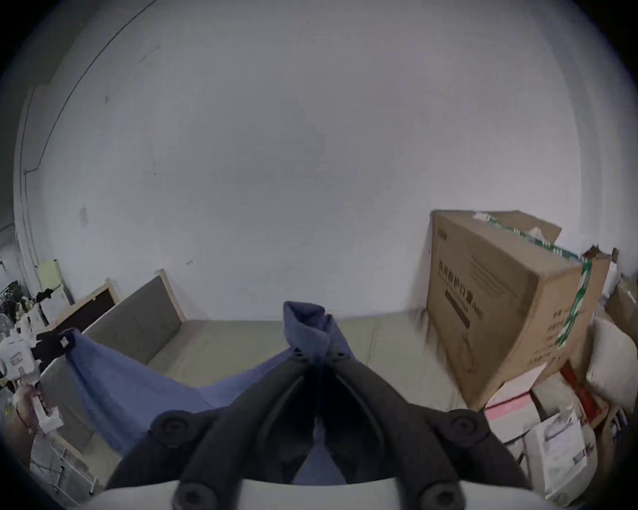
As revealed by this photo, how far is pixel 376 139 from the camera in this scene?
715mm

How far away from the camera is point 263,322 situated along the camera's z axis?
3.504 ft

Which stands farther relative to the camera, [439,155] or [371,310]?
[371,310]

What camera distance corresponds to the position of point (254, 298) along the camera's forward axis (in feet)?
3.427

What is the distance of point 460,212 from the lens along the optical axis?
2.505ft

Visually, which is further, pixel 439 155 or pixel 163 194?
pixel 163 194

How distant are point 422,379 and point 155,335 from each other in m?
1.356

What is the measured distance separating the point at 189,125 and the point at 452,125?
120.5cm

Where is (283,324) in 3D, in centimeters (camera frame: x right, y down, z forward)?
(-19.0, 36.6, 102.8)

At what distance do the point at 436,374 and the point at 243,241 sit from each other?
100.5 cm

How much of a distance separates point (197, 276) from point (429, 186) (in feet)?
4.169

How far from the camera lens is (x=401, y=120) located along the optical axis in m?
0.669

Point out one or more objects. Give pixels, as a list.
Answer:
- large cardboard box [501, 306]
- cloth [308, 328]

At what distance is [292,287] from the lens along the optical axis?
99.4 cm

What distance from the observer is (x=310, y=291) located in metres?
0.992

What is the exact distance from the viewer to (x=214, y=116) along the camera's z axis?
0.721 metres

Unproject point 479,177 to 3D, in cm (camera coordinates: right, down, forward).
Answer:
(72.3, -35.4, 69.4)

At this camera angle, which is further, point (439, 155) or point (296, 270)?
point (296, 270)
